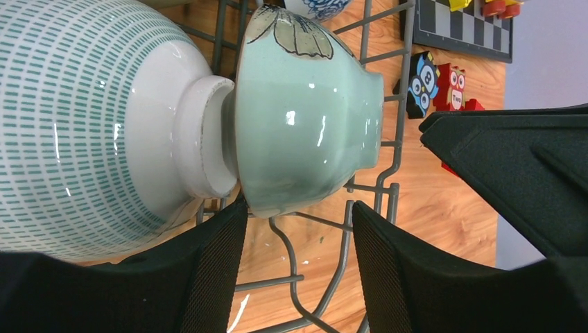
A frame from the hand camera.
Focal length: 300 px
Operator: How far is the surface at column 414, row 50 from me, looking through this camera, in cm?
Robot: 34.9 cm.
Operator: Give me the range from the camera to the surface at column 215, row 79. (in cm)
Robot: I'd estimate 11.5 cm.
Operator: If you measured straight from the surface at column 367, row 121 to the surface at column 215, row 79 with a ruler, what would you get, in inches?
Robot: Around 2.8 in.
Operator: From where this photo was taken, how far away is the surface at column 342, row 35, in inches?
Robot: It's roughly 10.8 in from the lens.
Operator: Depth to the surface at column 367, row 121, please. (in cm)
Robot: Maybe 14.3 cm.
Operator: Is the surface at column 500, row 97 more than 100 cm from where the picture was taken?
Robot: No
